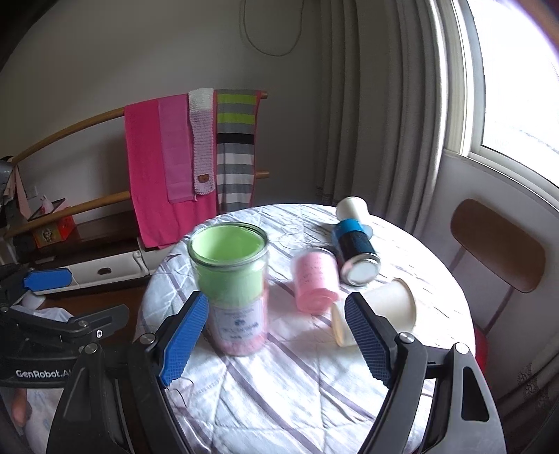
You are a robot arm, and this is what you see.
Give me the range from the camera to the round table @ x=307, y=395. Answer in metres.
Roughly 0.160 metres.
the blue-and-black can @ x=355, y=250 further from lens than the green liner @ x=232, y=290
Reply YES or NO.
YES.
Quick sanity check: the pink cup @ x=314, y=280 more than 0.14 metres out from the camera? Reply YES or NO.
YES.
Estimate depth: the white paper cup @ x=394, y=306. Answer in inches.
Roughly 7.5 inches.
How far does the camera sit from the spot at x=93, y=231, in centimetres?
Roughly 101.8 centimetres.
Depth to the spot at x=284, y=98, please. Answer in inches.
Roughly 50.5 inches.
